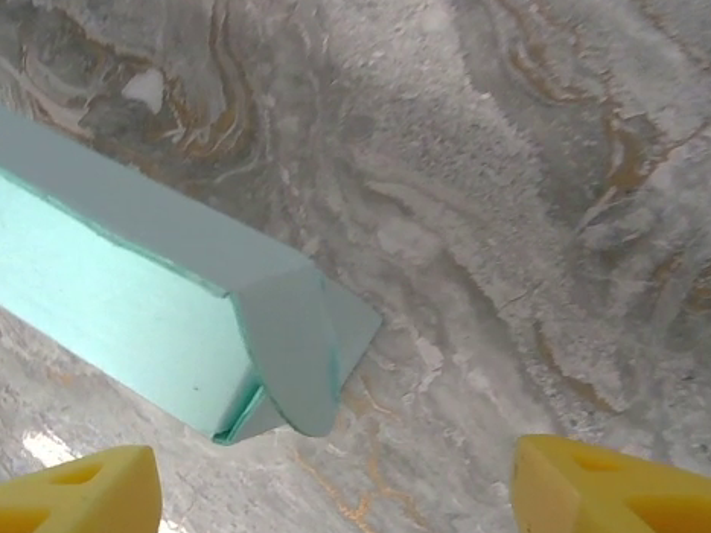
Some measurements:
foreground pick, the point at (145, 0) vs the point at (695, 513)	point at (695, 513)
depth separation the point at (26, 220) to the point at (481, 375) (inches)	3.3
the point at (635, 402) depth from viewpoint (inches)	8.1
Distance (the point at (26, 220), the point at (145, 0)) (inches)	6.9
range to the point at (492, 209) (inches)	8.8
